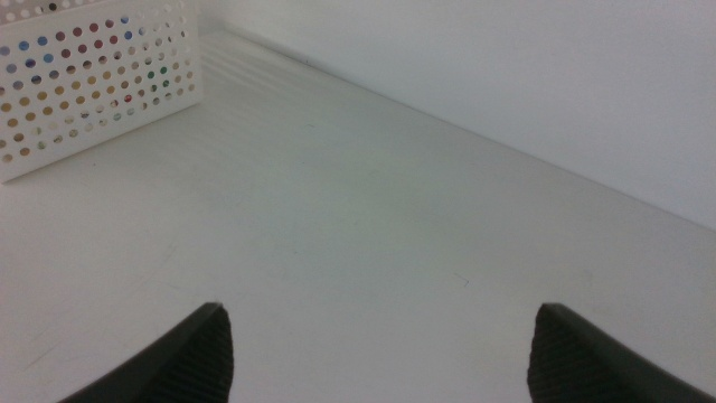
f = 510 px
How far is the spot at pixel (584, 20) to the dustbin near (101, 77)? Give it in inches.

18.6 in

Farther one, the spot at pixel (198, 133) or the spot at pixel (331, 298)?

The spot at pixel (198, 133)

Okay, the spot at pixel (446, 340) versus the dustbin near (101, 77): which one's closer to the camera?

The spot at pixel (446, 340)

